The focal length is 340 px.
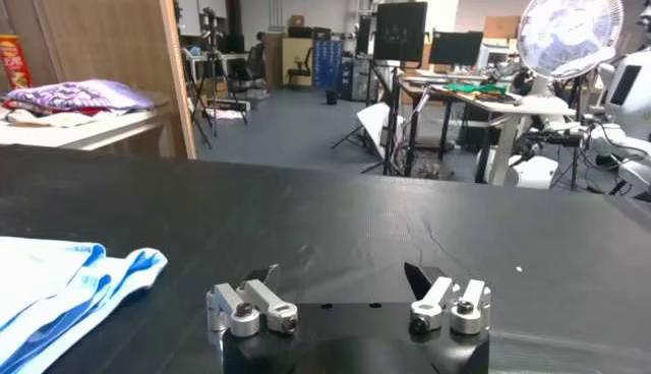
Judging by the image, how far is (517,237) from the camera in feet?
1.39

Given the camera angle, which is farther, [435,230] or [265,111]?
[265,111]

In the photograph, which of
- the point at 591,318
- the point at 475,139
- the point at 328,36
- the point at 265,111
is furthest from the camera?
the point at 328,36

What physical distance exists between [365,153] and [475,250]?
2.93 metres

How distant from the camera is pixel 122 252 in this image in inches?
14.65

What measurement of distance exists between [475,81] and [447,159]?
2.505 feet

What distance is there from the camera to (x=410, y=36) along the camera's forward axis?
1899 mm

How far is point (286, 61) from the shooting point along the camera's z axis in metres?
6.94

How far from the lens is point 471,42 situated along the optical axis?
3415 mm

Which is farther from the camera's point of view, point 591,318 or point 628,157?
point 628,157

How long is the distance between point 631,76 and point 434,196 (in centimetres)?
147.4

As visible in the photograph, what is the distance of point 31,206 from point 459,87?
1.82m

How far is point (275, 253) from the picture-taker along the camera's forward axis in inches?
14.88

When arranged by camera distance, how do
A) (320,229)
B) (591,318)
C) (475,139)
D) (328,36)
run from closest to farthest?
(591,318), (320,229), (475,139), (328,36)

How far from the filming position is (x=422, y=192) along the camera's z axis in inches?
21.12

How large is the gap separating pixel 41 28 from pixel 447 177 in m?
2.62

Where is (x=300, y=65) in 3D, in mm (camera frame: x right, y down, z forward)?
(-573, -2652, 6972)

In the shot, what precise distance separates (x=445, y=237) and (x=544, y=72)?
122.8cm

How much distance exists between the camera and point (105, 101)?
94.1 cm

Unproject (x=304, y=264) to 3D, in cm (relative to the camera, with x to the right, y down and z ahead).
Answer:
(-2.5, 7.7, 36.2)

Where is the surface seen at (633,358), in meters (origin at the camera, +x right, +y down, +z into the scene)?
(0.242, 0.131, 0.264)

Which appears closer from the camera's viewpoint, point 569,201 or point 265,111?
point 569,201

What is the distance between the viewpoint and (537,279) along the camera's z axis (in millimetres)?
347
